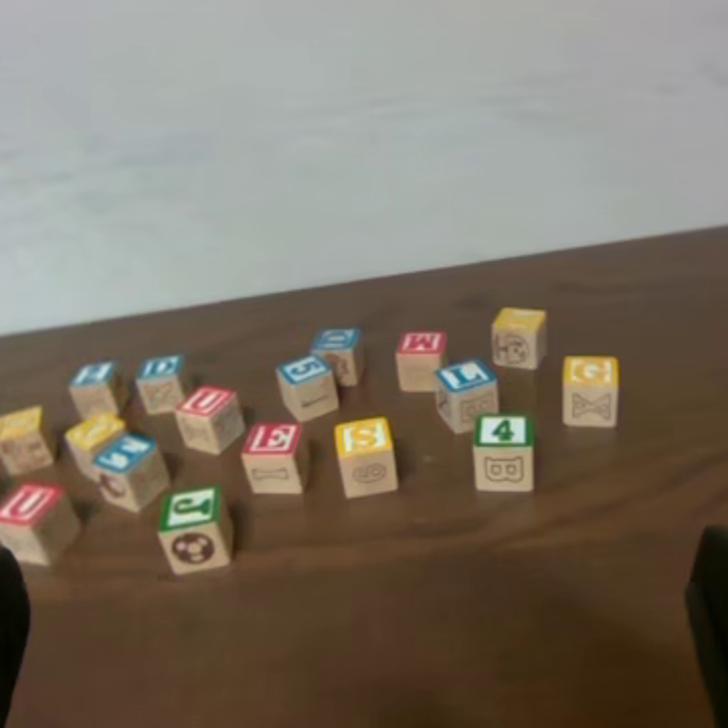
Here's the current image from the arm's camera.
Prompt: Mirror the photo across its vertical centre line. From the red-faced cube seen at x=33, y=522, which way is the green-faced cube seen at x=195, y=528 now, right or left?
Response: left

Prompt: If a tool must reach the green-faced cube seen at x=195, y=528 from the side facing the red-faced cube seen at x=33, y=522, is that right or left, from the camera's view?
Response: left

